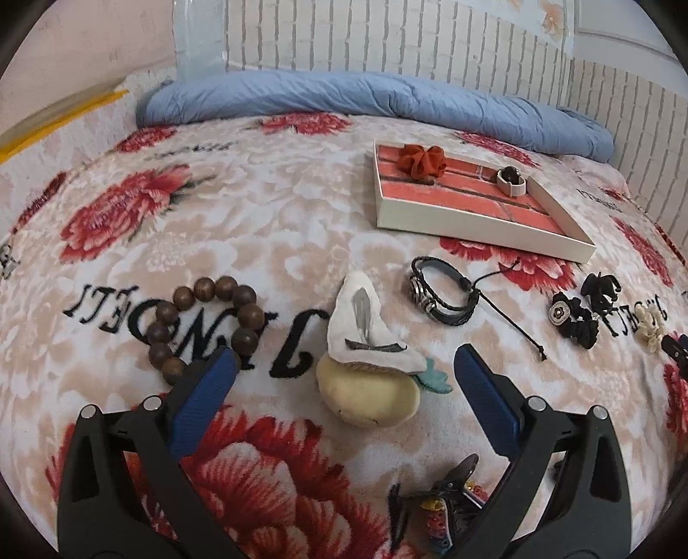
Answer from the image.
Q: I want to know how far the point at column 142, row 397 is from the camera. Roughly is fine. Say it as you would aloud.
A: five inches
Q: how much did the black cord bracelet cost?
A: can't tell from a photo
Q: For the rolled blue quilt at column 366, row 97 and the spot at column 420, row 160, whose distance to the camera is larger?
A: the rolled blue quilt
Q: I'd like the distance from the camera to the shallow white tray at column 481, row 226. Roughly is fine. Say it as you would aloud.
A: ten inches
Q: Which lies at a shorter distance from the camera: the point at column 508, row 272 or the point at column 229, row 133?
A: the point at column 508, row 272
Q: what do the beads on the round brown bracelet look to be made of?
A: wood, by the look of it
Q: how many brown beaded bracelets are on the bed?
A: just one
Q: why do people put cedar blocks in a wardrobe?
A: The smell helps keep moths away from clothes.
